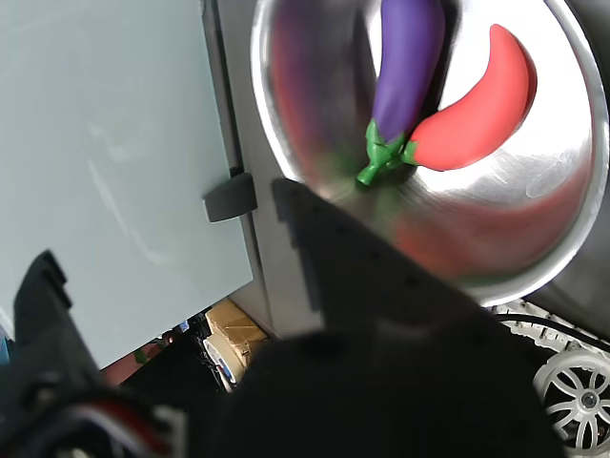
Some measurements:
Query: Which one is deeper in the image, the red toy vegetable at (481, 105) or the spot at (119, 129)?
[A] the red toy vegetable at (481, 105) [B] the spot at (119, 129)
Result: B
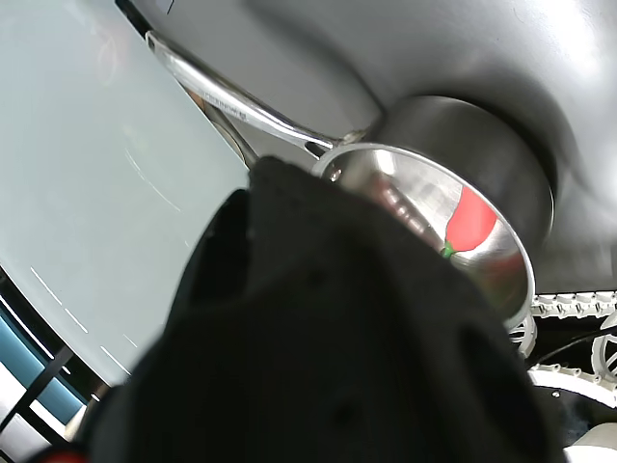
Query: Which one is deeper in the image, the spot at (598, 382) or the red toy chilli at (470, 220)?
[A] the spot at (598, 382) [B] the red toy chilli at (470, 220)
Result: B
